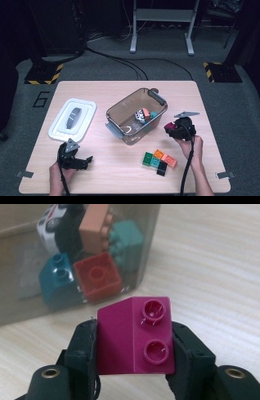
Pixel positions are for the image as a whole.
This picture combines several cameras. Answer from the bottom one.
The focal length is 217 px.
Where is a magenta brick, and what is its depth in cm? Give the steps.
Position in the image: (135, 335)
Edges: (135, 297), (136, 373)
Apparent size = sqrt((136 - 135)**2 + (373 - 297)**2) = 76 px
Real size ~ 3.0 cm
Depth = focal length * real size / apparent size = 217 * 3.0 / 76 = 8.6 cm
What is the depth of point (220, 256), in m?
0.211
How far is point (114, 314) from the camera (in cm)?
9.4
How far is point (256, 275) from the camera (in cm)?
19.8
